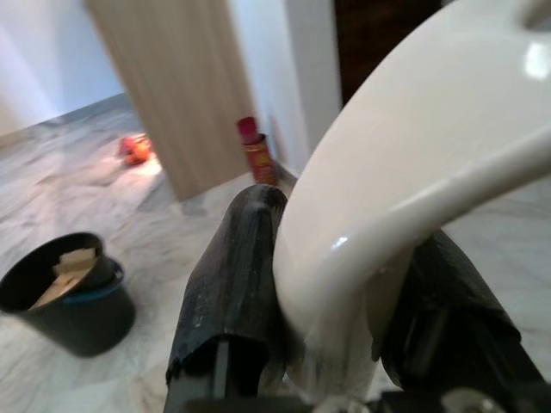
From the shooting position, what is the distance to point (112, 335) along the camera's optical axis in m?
0.983

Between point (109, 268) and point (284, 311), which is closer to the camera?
point (284, 311)

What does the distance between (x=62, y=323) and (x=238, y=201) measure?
98.6 cm

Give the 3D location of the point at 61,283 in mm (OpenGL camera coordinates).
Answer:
(-616, -234, -1005)

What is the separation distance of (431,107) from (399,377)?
5.3 centimetres

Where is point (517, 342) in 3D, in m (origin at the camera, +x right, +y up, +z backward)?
(0.052, -0.030, -0.076)

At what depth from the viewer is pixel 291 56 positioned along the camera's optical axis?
0.957 m

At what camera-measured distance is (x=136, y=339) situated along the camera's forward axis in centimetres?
100.8

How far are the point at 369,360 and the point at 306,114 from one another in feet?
3.354

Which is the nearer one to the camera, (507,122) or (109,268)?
(507,122)

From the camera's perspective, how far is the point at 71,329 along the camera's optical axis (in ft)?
2.942

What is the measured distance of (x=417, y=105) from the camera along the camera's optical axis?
6.8cm

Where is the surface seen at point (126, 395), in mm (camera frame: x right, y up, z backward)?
(-378, -490, -888)

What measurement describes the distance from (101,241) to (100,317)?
8.14 inches

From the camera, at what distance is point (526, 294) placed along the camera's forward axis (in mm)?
852

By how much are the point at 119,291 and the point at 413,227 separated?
41.50 inches

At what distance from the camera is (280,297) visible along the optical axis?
6.3 centimetres

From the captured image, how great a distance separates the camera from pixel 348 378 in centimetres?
7.1

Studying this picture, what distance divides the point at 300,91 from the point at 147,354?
0.849 meters

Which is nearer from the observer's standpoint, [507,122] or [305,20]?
[507,122]

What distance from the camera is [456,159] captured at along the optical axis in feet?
0.193
